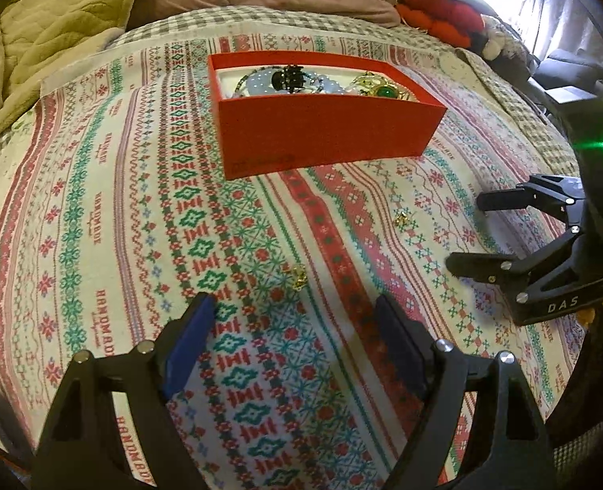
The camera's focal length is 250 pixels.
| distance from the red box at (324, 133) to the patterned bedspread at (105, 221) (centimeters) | 14.9 |
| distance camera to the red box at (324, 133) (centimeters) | 14.2 |
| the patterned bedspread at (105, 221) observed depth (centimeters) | 11.5 |
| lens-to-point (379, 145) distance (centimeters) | 16.8 |
